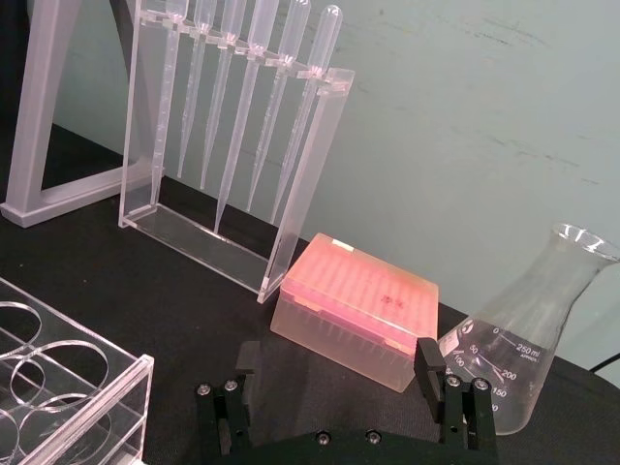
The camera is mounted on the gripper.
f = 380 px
- point (345, 53) depth (cm): 62.1
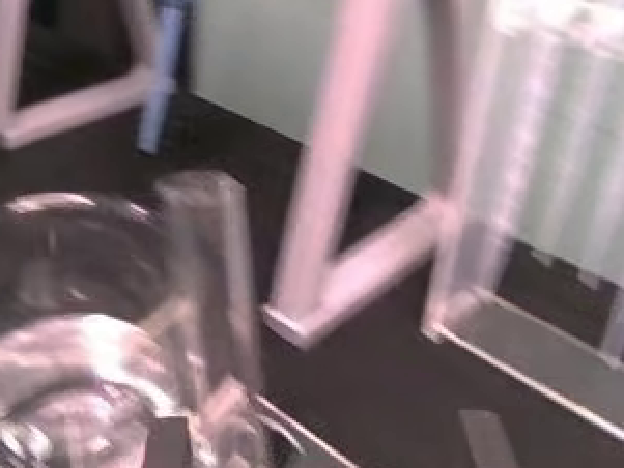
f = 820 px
- point (540, 413) depth (cm): 40.3
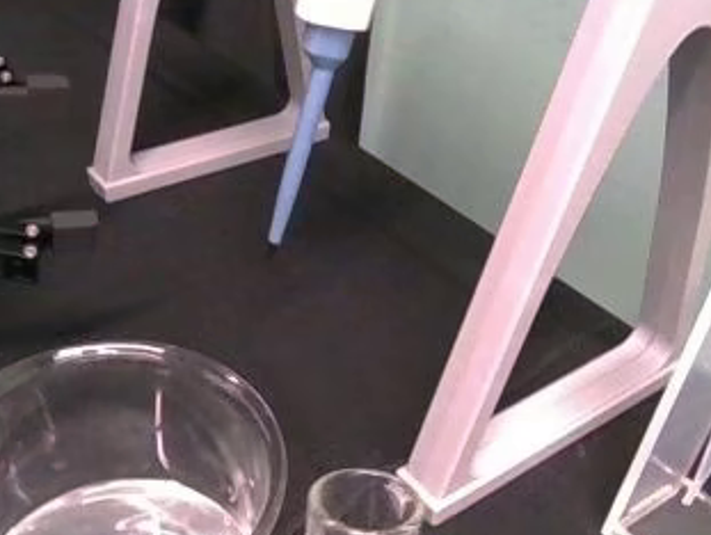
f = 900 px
- point (620, 332) depth (cm): 49.1
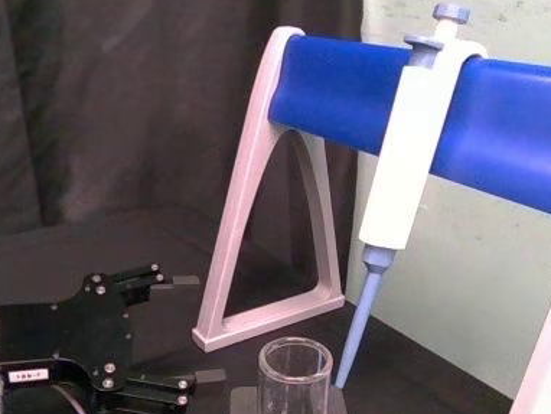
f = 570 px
- point (473, 120) depth (cm): 32.1
